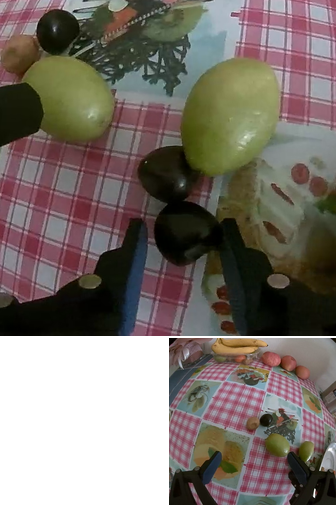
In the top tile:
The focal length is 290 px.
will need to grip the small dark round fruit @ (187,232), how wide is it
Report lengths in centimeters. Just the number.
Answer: 2.7
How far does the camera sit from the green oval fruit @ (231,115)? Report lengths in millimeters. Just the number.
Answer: 108
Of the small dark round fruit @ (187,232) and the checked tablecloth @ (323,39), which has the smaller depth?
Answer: small dark round fruit
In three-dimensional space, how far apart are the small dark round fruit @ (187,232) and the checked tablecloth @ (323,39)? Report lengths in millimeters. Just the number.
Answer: 131
